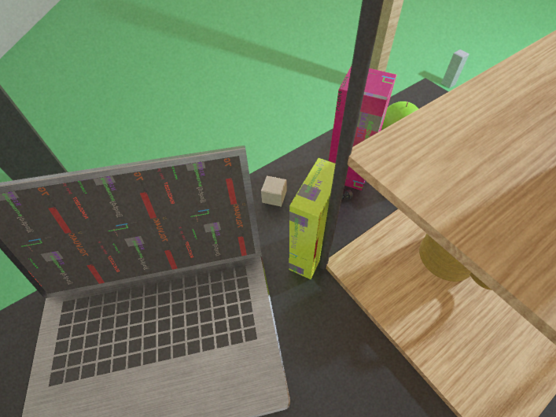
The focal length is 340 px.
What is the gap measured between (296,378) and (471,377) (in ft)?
0.728

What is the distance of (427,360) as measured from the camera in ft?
1.440

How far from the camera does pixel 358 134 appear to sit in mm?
525

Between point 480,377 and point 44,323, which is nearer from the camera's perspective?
point 480,377

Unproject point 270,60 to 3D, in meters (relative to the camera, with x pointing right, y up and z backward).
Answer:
(-0.050, 1.088, -2.512)

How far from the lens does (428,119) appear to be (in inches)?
14.12

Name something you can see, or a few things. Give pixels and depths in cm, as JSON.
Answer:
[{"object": "cube", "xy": [274, 190], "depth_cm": 57.9}, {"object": "box", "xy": [310, 219], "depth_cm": 39.5}, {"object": "laptop", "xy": [141, 298], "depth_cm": 49.8}]

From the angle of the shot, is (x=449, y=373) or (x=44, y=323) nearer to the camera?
(x=449, y=373)

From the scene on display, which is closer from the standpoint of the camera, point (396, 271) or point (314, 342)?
point (314, 342)

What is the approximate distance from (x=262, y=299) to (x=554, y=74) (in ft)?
1.547

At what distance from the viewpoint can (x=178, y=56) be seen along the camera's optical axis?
8.428 feet

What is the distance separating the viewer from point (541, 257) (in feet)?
0.859

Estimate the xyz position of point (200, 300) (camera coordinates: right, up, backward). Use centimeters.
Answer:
(-11.0, -13.2, -49.3)

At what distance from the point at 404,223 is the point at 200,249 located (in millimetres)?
331

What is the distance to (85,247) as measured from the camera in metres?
0.457

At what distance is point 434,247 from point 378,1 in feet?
1.179

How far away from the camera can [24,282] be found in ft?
5.021

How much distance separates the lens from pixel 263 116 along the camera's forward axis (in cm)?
215.1
